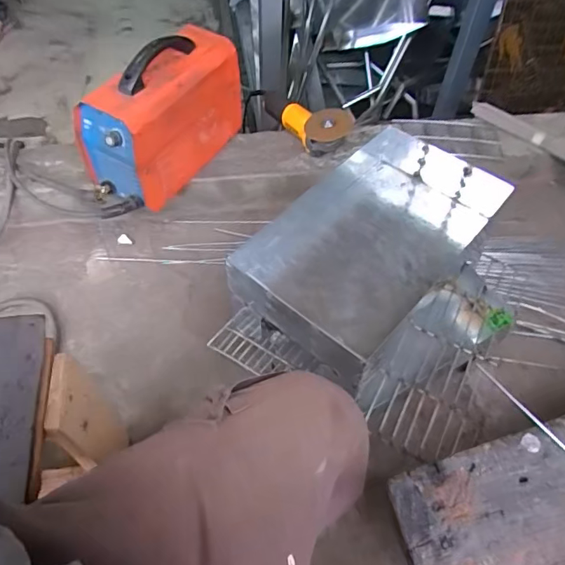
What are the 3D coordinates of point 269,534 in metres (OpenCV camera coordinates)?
(-0.010, 0.197, 0.373)

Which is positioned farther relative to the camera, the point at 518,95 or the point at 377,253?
the point at 518,95

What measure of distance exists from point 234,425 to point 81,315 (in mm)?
637

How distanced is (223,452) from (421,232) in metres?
0.46

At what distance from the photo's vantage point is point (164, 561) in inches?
13.74

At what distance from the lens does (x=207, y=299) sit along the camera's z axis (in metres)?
0.94

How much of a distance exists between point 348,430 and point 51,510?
252 millimetres

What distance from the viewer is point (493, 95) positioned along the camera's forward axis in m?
1.21

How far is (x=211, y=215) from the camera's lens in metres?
1.09

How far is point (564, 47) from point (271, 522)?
4.204 ft

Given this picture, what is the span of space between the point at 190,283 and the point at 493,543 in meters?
0.74

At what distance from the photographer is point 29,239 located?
3.455ft

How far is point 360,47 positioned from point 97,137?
1135 millimetres

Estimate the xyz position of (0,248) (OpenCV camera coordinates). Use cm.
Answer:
(-59.5, -7.2, 102.0)

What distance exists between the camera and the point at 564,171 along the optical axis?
1100mm

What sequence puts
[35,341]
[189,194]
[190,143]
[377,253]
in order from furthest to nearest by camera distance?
[189,194] > [190,143] > [377,253] > [35,341]

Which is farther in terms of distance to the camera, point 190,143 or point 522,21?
point 522,21

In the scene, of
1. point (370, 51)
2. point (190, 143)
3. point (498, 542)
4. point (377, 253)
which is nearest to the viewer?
point (498, 542)

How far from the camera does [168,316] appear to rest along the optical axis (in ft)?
3.07

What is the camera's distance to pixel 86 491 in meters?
0.36

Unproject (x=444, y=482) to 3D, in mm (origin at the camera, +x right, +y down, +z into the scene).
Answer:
(134, 165, 394)

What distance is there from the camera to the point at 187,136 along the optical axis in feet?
3.00

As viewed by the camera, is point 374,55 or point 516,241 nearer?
point 516,241
